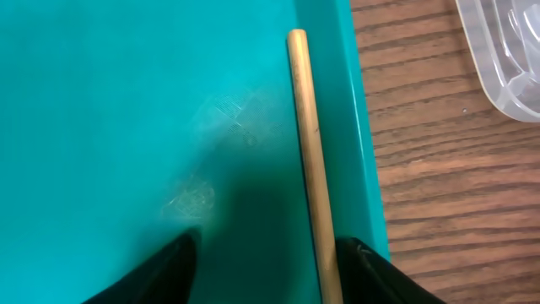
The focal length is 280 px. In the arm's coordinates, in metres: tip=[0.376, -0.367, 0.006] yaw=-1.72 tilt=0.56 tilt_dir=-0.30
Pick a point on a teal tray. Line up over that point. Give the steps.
Teal tray: pixel (126, 100)
Where the gripper would land: (266, 244)
Error right in the picture ≈ -0.054 m
Error up in the picture ≈ 0.054 m
Picture right, in the arm's axes = (cos(yaw), sin(yaw)) = (cos(-1.72), sin(-1.72)) = (-0.149, -0.989)
Picture up, in the arm's axes = (-sin(yaw), cos(yaw)) = (0.989, -0.149)
Move = error right * picture right + error up * picture up = -0.054 * (-0.149, -0.989) + 0.054 * (0.989, -0.149) = (0.061, 0.045) m
Target = tip + move = (0.376, -0.367) + (0.061, 0.045) = (0.437, -0.322) m
Length of the move = sqrt(0.061^2 + 0.045^2) = 0.076 m
Already lined up (within 0.02 m)? 0.076 >= 0.02, so no
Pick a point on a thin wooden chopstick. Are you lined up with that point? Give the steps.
Thin wooden chopstick: pixel (308, 144)
Where the gripper would land: (266, 244)
Error right in the picture ≈ 0.015 m
Error up in the picture ≈ 0.038 m
Picture right, in the arm's axes = (cos(yaw), sin(yaw)) = (cos(-1.72), sin(-1.72)) = (-0.149, -0.989)
Picture up, in the arm's axes = (-sin(yaw), cos(yaw)) = (0.989, -0.149)
Move = error right * picture right + error up * picture up = 0.015 * (-0.149, -0.989) + 0.038 * (0.989, -0.149) = (0.035, -0.020) m
Target = tip + move = (0.376, -0.367) + (0.035, -0.020) = (0.411, -0.387) m
Length of the move = sqrt(0.035^2 + (-0.020)^2) = 0.040 m
Lined up (within 0.02 m)? 0.040 >= 0.02, so no
